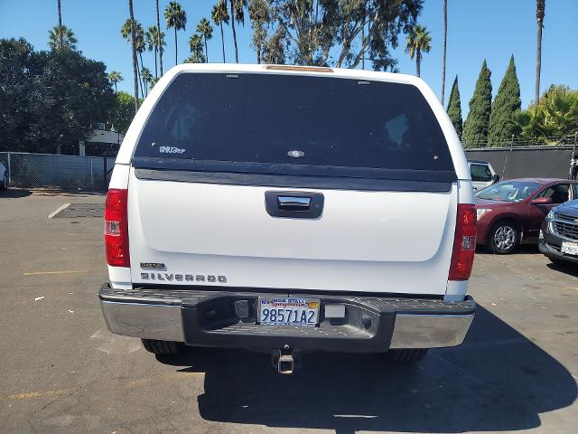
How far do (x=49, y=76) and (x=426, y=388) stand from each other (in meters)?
24.6

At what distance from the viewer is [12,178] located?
19.7 meters

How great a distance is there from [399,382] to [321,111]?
2.22 meters

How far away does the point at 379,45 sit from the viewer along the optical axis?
92.5 ft

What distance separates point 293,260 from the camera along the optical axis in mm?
2814

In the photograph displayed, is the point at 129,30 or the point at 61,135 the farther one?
the point at 129,30

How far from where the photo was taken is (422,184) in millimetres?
2795

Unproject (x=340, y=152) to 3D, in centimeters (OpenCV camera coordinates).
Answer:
(32, -41, 294)

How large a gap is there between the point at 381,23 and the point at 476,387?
27305 millimetres

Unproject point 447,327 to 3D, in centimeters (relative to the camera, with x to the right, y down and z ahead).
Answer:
(94, 66, 277)

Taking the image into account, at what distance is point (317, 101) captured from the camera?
10.3 ft

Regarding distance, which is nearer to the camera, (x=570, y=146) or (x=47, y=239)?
(x=47, y=239)

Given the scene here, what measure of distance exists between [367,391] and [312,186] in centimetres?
177

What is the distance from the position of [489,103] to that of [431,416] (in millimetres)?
38867

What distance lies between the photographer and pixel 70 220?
39.0 ft

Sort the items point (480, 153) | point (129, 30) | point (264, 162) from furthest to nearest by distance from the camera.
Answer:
point (129, 30) → point (480, 153) → point (264, 162)

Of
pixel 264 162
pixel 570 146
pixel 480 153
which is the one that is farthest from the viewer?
pixel 480 153

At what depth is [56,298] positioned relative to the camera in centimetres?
557

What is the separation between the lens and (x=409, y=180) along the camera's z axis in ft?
9.17

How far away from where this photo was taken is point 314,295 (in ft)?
9.32

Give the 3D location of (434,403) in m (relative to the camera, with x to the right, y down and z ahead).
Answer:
(1.07, 1.37, 3.42)

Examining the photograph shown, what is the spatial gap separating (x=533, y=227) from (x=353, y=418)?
773 cm

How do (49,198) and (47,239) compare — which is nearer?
(47,239)
